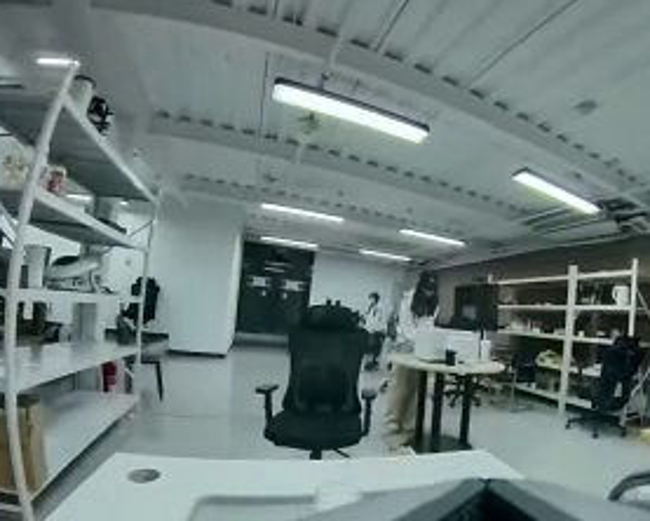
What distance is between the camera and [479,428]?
224.9 centimetres

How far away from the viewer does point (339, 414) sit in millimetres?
1574

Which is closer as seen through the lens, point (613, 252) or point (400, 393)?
point (400, 393)

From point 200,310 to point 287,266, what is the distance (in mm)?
1203

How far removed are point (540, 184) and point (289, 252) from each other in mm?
3276

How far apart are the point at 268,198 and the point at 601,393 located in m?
3.998

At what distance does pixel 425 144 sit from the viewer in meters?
2.677

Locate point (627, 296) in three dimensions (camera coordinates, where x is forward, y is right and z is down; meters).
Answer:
(2.202, 2.470, 0.247)

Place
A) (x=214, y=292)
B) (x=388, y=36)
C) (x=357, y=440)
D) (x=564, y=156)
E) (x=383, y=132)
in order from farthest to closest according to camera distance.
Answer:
(x=214, y=292), (x=383, y=132), (x=564, y=156), (x=388, y=36), (x=357, y=440)

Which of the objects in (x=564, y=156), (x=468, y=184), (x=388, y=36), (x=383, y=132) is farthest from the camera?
(x=468, y=184)

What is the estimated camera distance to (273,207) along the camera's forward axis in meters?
4.239

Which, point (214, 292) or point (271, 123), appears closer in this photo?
point (271, 123)

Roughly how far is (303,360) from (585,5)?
198.0 cm

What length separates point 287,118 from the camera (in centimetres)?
280.1

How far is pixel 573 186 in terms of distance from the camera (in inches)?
100.07

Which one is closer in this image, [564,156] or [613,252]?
[564,156]

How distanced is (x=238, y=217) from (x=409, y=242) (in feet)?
7.146

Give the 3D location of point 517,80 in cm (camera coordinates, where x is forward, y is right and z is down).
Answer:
(165.4, 94.2, -102.5)

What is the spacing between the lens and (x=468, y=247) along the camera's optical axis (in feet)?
13.208

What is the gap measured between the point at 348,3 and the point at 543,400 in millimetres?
3710

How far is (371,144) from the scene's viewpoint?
291.4 cm

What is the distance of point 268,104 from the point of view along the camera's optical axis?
263.5 cm

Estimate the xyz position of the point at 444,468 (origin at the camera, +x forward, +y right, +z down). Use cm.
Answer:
(46.1, 15.9, 31.6)
